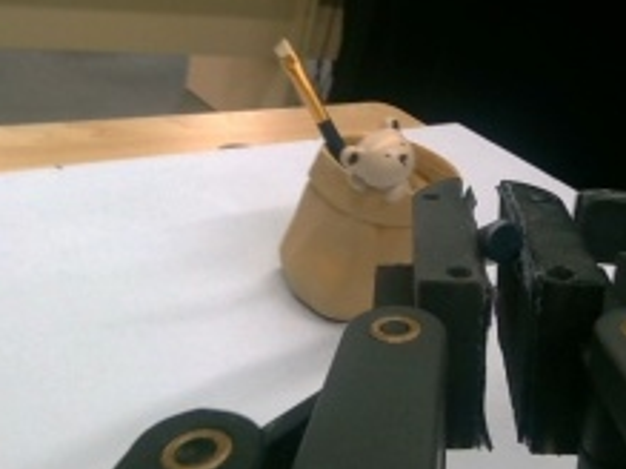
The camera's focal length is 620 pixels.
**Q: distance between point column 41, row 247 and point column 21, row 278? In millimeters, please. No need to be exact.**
The distance is about 27 mm.

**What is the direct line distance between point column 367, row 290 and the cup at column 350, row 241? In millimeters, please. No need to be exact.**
roughly 28 mm

